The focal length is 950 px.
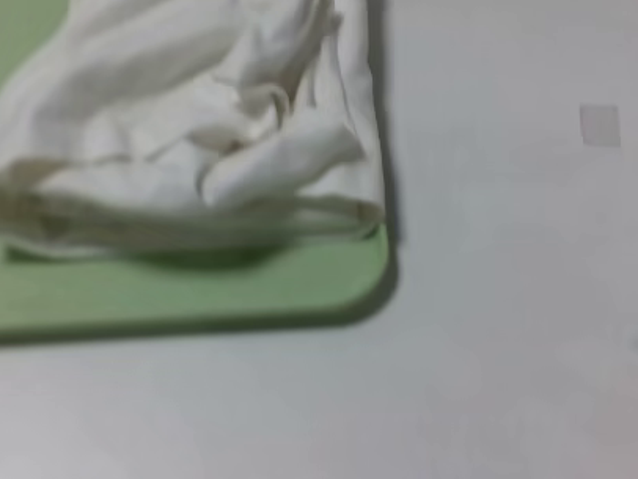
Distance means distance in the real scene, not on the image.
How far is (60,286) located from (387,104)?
7.97 inches

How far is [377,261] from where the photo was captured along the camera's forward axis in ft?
1.540

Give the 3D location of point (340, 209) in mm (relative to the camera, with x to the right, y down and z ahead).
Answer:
(10, -15, 468)

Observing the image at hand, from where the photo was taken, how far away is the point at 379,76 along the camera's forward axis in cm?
54.5

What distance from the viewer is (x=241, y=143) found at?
455 mm

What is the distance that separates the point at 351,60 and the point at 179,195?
12.1cm

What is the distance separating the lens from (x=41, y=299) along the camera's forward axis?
0.466 meters

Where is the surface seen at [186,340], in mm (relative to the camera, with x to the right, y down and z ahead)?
(-63, 47, 452)

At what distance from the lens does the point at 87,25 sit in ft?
1.553

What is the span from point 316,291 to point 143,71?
0.138 meters

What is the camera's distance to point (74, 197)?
0.436 metres

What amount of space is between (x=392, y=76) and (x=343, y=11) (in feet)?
0.194

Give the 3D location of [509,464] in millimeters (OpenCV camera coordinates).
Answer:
(80, 94, 413)

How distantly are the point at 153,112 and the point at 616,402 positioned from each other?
252mm

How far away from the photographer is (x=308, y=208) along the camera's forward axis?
0.465 m

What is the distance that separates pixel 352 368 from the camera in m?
0.441

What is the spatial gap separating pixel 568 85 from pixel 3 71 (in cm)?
32.4

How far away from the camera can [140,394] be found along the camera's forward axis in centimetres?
43.8
